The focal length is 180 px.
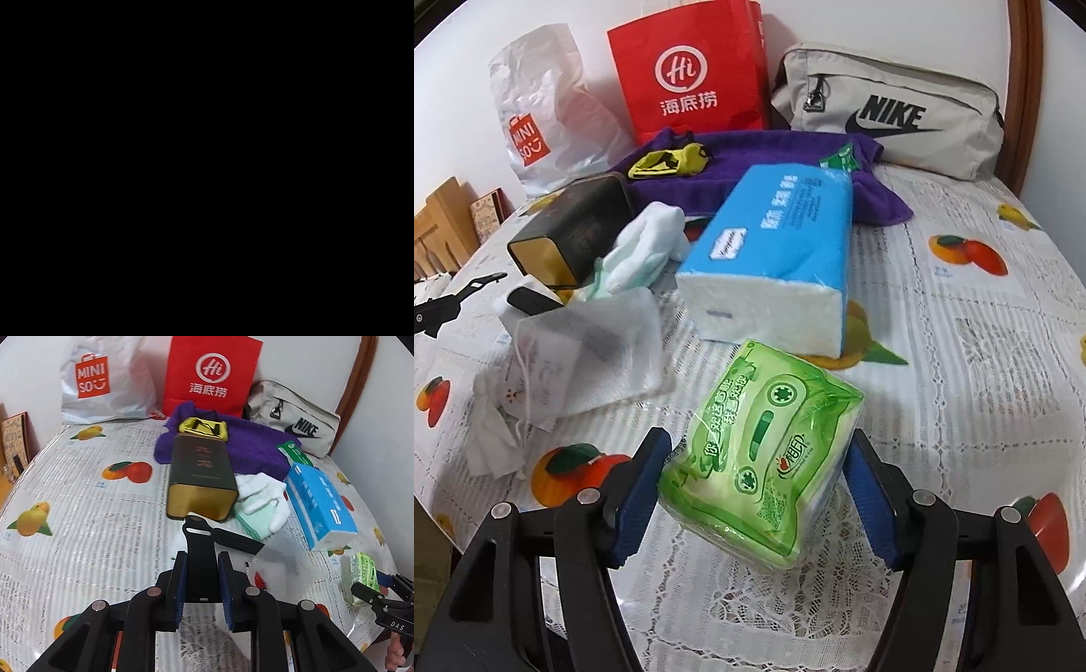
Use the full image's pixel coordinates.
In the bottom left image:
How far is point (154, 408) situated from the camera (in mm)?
429

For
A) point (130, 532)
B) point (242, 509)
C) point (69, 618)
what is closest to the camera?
point (69, 618)

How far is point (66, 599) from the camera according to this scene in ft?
0.415

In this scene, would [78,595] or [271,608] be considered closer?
[271,608]

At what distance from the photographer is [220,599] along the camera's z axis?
9.7 cm

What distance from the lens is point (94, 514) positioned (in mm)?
204

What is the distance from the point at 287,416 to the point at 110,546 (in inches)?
20.93

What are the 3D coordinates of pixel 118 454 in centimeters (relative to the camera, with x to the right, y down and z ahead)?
(-15.9, -9.2, 29.5)

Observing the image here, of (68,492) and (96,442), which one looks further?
(96,442)

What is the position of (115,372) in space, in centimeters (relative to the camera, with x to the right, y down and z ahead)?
(-18.1, -27.1, 26.3)

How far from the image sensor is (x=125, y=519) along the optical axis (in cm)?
21.2

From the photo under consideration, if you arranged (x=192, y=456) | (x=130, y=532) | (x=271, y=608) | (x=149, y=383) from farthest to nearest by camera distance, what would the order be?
(x=149, y=383) > (x=192, y=456) > (x=130, y=532) > (x=271, y=608)

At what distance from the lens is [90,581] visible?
148 mm

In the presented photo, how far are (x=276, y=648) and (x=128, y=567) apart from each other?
0.553 ft

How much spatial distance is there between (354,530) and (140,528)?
1.060ft

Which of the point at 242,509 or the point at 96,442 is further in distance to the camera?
the point at 96,442

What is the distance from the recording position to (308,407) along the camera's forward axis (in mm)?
447

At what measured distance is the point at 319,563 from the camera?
22.9 cm

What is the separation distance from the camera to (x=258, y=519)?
9.71 inches

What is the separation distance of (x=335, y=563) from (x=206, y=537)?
0.808 feet

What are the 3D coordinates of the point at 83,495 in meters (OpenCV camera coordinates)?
(-0.177, -0.014, 0.218)

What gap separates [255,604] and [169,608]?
0.037 metres

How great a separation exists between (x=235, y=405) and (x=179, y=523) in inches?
15.51
